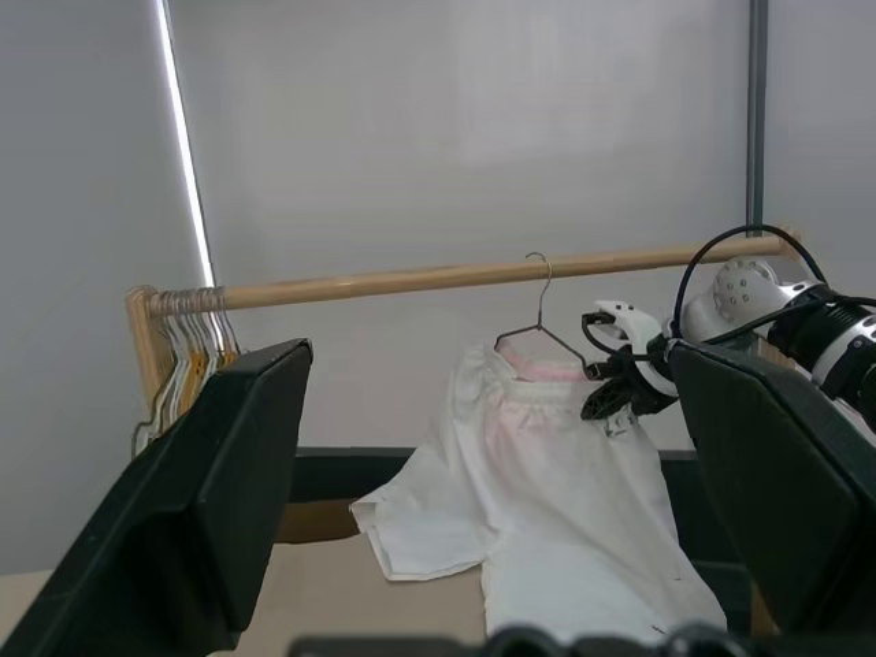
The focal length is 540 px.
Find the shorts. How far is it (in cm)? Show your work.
Position in the image: (548, 479)
Edge pixels: (432, 435), (682, 622)
Size in pixels = √((682 - 432)² + (622 - 435)²) = 312 px
Physical size ≈ 37.7 cm
Distance from the camera = focal length · physical size / size in pixels = 540 · 37.7 / 312 = 65.2 cm
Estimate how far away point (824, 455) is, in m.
0.064
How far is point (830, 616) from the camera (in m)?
0.065
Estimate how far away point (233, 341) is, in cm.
67.9
